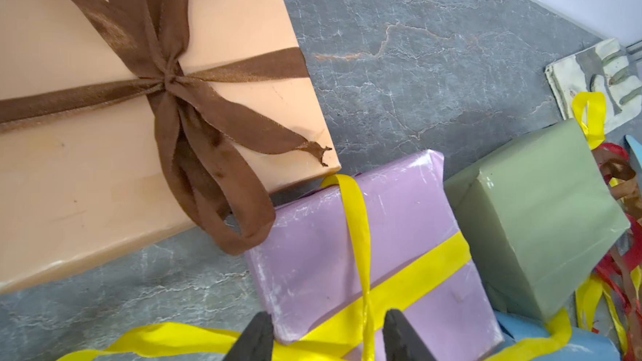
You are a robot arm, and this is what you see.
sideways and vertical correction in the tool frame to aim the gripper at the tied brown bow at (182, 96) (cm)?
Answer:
left 6.9 cm, up 7.1 cm
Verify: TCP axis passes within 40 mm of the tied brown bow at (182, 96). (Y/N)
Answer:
N
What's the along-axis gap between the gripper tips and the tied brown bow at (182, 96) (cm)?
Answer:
roughly 6.4 cm
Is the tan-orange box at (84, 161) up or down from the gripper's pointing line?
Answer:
up
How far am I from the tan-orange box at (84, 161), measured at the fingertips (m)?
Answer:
roughly 0.128 m
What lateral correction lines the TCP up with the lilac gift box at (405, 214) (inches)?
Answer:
right 2.0 in
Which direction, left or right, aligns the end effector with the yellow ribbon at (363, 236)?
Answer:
right
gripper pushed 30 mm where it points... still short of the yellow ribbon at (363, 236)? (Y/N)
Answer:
Y
